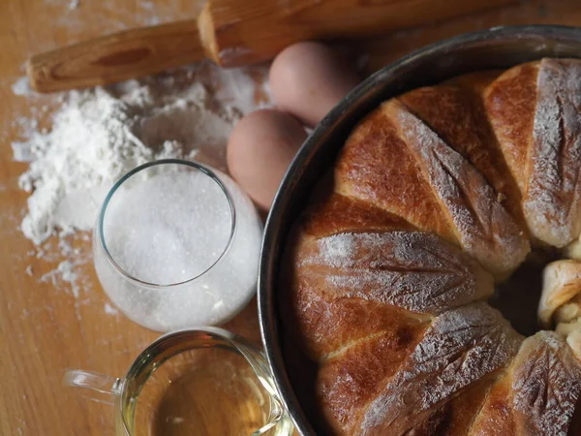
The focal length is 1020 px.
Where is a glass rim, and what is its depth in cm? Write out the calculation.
Position in the image: (139, 170)
Edges: (103, 250), (227, 189)
Size in the image = √((227 − 103)² + (250 − 189)²) = 138 px
Physical size ≈ 8.1 cm
Depth = focal length × physical size / size in the image = 1020 × 8.1 / 138 = 59.9 cm
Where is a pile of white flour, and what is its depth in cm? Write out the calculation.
Position in the image: (120, 143)
Edges: (27, 200), (256, 72)
Size in the image = √((256 − 27)² + (200 − 72)²) = 262 px
Physical size ≈ 17.0 cm
Depth = focal length × physical size / size in the image = 1020 × 17.0 / 262 = 66.2 cm
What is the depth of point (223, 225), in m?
0.604
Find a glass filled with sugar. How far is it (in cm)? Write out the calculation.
Position in the image: (178, 246)
Edges: (134, 171), (221, 322)
Size in the image = √((221 − 134)² + (322 − 171)²) = 174 px
Physical size ≈ 10.3 cm
Depth = focal length × physical size / size in the image = 1020 × 10.3 / 174 = 60.4 cm
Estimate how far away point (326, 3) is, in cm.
63.6
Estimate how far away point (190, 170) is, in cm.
61.1
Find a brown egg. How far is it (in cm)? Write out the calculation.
Position in the image: (263, 152)
Edges: (250, 196), (277, 110)
Size in the image = √((277 − 250)² + (196 − 110)²) = 90 px
Physical size ≈ 5.4 cm
Depth = focal length × physical size / size in the image = 1020 × 5.4 / 90 = 61.2 cm
